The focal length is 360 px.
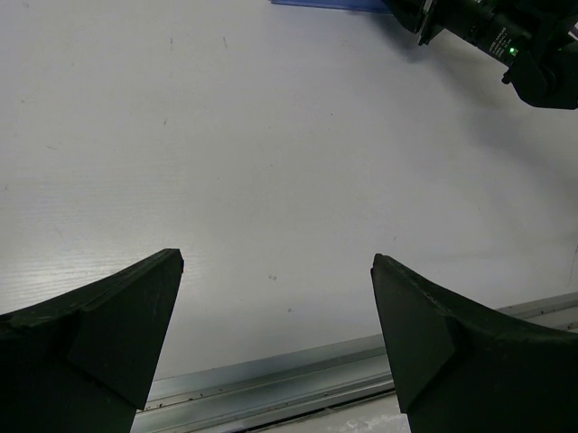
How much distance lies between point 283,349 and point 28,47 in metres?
0.420

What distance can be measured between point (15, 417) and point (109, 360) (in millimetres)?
28

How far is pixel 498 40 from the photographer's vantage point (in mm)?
402

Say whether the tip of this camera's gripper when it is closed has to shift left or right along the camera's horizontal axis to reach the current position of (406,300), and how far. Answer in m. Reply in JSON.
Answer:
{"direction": "right", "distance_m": 0.041}

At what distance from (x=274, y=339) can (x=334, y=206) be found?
0.169 m

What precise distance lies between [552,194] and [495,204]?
11.2 centimetres

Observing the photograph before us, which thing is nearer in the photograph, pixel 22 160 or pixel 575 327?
pixel 22 160

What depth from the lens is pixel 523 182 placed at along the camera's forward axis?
52.0cm

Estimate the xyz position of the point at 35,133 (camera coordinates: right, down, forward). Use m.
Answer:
(-0.258, -0.089, 0.357)

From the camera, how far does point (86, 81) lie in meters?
0.380

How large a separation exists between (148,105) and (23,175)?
14.2 cm

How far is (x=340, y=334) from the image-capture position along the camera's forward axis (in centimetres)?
40.1

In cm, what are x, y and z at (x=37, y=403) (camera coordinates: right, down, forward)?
(-4.9, 3.6, 6.8)

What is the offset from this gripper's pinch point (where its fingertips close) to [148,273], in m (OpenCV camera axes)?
(-0.040, 0.001, -0.033)

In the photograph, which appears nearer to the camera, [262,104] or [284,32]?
[262,104]

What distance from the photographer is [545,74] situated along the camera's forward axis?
0.373m

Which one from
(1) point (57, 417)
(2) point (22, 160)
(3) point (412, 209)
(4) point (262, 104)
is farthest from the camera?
(3) point (412, 209)

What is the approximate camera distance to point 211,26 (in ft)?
1.424

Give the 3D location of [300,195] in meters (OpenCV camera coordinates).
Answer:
(0.013, -0.029, 0.421)

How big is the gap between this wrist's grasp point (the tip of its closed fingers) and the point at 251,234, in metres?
0.249

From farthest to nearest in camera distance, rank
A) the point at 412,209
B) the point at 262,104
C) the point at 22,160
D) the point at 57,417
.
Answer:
the point at 412,209 → the point at 262,104 → the point at 22,160 → the point at 57,417

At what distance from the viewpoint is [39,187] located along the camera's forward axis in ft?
1.142

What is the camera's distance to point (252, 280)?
386 mm

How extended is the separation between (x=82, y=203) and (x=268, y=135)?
21.4 cm

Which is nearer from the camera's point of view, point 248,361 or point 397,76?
point 248,361

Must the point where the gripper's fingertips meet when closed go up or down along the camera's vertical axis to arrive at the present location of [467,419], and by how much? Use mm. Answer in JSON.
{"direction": "down", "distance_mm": 26}

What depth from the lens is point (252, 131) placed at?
1.379 ft
